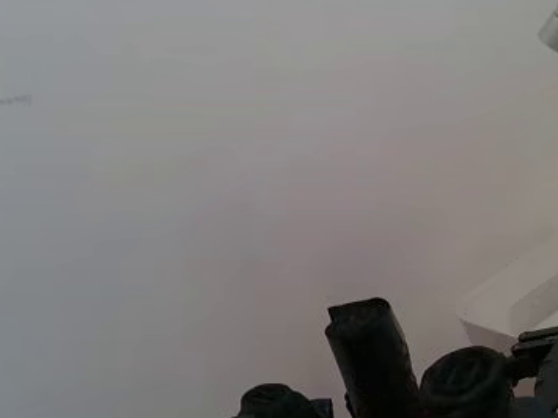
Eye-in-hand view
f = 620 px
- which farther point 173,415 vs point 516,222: Point 516,222.
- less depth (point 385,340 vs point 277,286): Point 385,340.
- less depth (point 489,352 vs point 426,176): Point 489,352.
